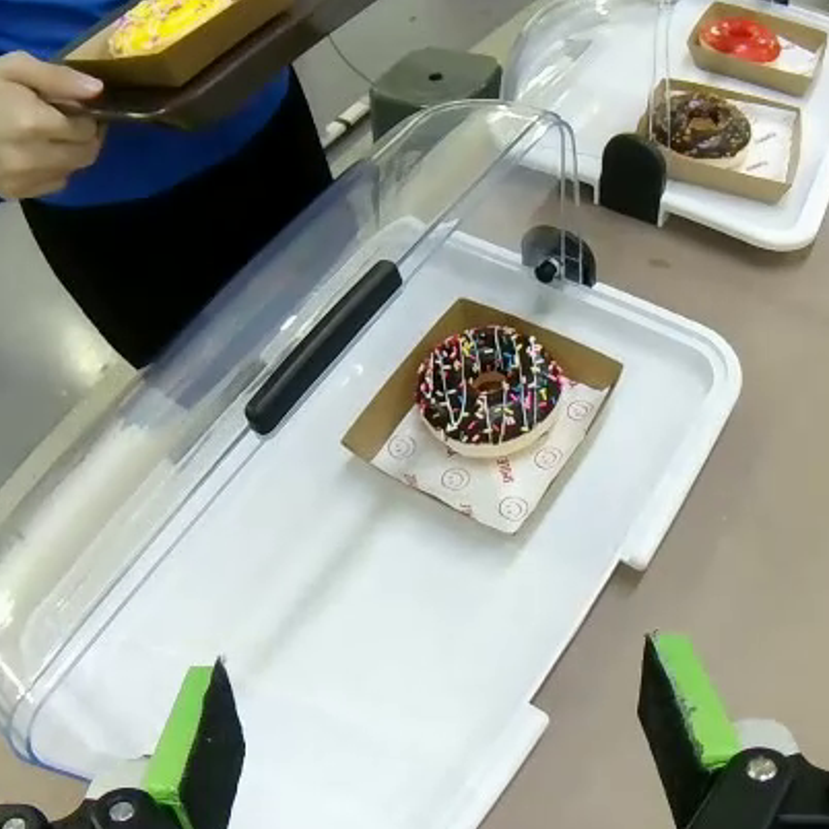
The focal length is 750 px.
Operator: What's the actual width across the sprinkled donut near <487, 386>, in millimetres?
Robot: 92 millimetres
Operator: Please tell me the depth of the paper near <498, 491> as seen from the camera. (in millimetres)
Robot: 465 millimetres
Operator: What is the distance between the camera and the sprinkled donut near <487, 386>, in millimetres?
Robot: 485 millimetres
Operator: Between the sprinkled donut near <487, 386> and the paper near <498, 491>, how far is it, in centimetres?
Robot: 7.0 centimetres
